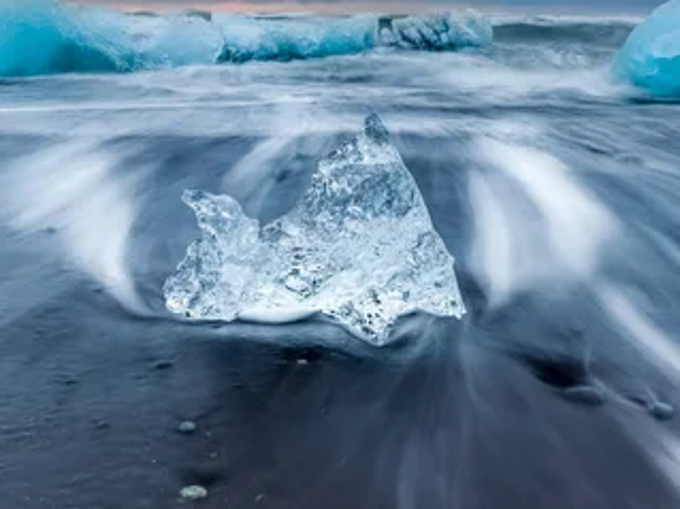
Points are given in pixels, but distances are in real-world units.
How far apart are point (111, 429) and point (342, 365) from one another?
35.3 inches

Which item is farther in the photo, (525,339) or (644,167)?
(644,167)

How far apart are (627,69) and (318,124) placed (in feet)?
26.9

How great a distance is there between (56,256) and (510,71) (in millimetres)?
17722

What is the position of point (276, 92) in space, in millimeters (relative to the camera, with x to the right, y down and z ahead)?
(-1113, -2803, 13841)

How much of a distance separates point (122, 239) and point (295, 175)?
2274 millimetres

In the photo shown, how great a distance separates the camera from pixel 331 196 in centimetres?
369

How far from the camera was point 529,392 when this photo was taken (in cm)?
289

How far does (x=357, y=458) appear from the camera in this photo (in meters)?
2.40

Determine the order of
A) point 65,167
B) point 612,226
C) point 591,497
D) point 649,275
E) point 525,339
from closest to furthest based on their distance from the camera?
1. point 591,497
2. point 525,339
3. point 649,275
4. point 612,226
5. point 65,167

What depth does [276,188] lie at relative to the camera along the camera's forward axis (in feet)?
20.3

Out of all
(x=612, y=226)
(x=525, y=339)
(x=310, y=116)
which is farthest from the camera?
(x=310, y=116)

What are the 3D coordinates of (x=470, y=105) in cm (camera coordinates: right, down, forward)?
(202, -234, 1268)

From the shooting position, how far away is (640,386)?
2972mm

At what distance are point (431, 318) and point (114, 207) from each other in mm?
2811

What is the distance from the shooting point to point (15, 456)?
7.51 ft

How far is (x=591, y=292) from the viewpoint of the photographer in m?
3.98

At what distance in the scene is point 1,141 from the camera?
8.22 meters

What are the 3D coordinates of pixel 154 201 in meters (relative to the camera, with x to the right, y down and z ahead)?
(-1.31, -0.38, 5.63)

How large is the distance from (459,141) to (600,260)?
4.36m

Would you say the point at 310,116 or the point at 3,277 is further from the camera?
the point at 310,116

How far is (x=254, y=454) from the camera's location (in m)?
2.37

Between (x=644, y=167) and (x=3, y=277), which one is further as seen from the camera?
(x=644, y=167)
